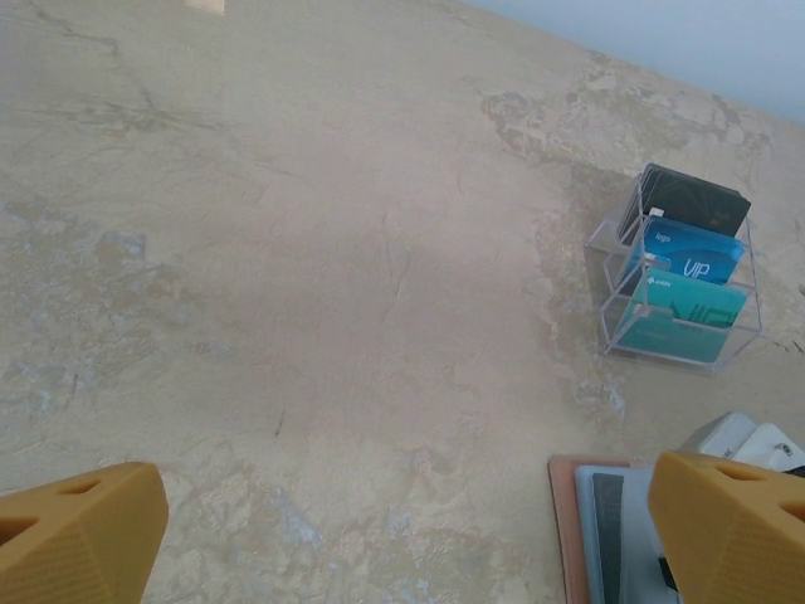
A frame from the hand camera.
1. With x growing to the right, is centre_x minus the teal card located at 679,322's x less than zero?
yes
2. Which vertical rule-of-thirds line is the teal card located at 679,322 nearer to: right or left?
right
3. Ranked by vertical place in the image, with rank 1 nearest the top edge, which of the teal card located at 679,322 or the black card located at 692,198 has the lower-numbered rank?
the black card
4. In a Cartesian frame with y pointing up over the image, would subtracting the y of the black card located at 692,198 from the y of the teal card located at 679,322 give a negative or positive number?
negative
